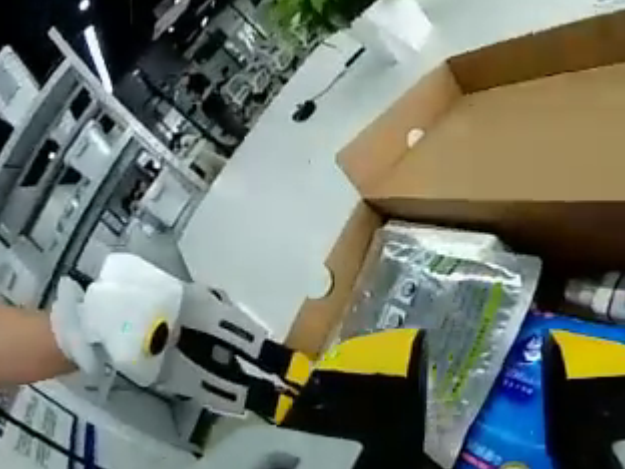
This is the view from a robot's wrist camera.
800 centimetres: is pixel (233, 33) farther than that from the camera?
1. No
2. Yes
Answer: 1.
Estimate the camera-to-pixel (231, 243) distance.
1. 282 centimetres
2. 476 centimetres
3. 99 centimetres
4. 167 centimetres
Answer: 3.
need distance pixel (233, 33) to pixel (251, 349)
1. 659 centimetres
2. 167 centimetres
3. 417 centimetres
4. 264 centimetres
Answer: 1.
